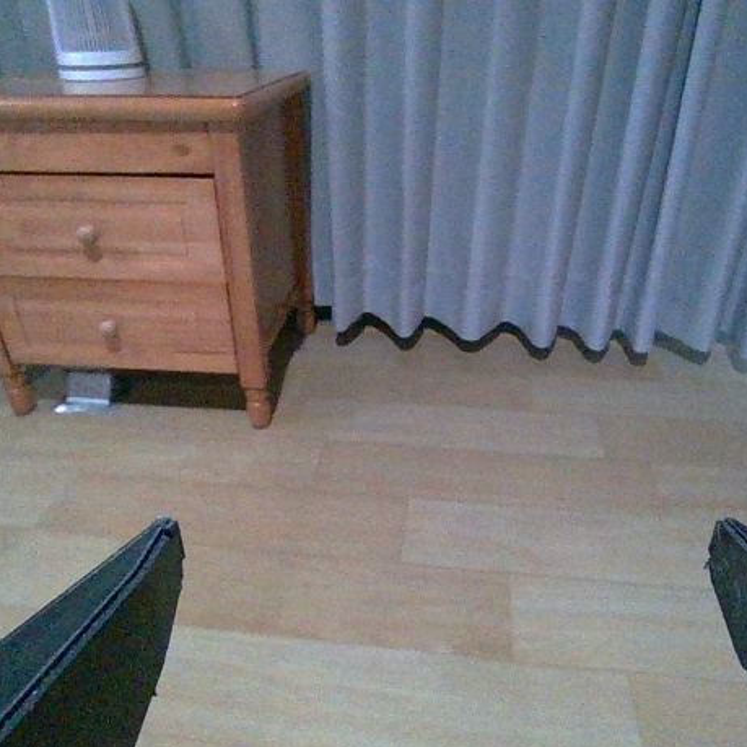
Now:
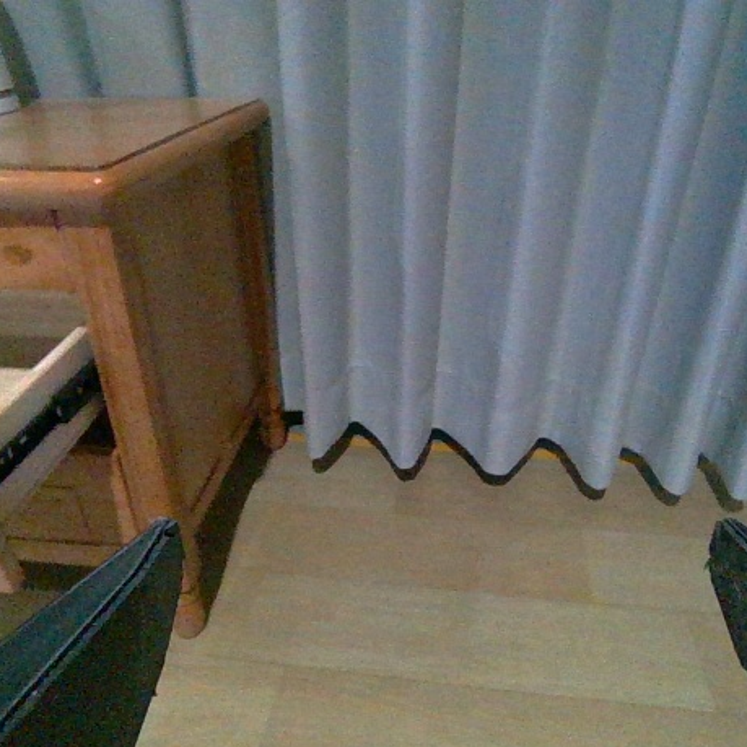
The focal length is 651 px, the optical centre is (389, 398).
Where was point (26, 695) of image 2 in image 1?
on the gripper
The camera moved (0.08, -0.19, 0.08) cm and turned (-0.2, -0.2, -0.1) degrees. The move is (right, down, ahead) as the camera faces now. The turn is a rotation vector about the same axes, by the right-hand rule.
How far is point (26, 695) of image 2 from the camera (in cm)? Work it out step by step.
Same point in image 1: it moves with the camera, so can't triangulate
Depth by eye ≈ 6.5 cm
